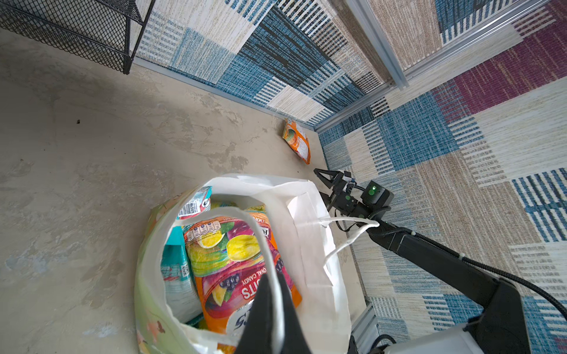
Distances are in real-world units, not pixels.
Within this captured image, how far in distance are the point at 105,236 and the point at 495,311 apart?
2.163 feet

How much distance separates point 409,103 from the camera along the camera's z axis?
0.738 m

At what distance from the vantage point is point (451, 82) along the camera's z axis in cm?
65.6

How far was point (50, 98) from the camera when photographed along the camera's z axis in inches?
12.23

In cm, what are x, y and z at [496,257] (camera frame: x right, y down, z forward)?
(64.3, 23.2, 56.9)

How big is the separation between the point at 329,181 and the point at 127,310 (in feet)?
1.699

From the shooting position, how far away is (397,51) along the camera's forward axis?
629 millimetres

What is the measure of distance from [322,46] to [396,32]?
21.4 centimetres

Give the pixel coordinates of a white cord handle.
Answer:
[266, 252]

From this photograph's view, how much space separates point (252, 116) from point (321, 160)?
401 mm

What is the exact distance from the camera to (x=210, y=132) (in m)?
0.505

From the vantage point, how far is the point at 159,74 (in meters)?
0.461

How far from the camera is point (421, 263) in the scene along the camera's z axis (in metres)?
0.451

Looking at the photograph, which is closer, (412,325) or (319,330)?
(319,330)

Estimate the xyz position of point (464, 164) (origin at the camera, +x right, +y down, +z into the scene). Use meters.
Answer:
(0.608, -0.019, 0.624)

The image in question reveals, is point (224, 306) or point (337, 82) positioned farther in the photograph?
point (337, 82)

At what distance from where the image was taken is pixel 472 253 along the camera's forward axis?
602 millimetres
